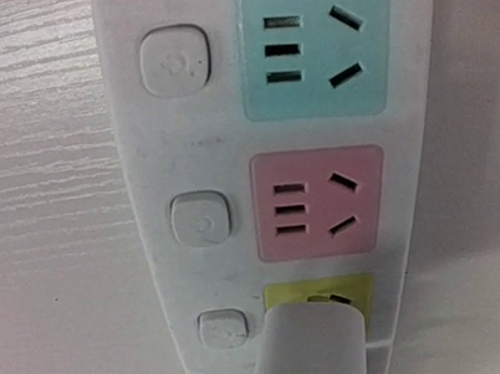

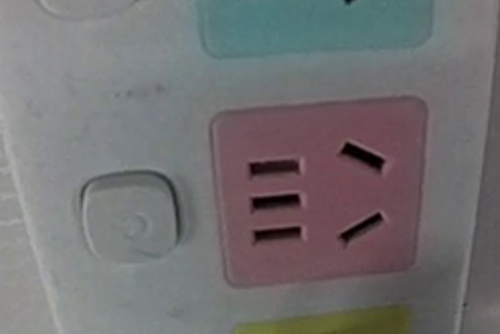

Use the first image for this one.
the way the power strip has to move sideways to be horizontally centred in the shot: left.
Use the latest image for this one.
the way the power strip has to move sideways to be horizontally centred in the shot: left.
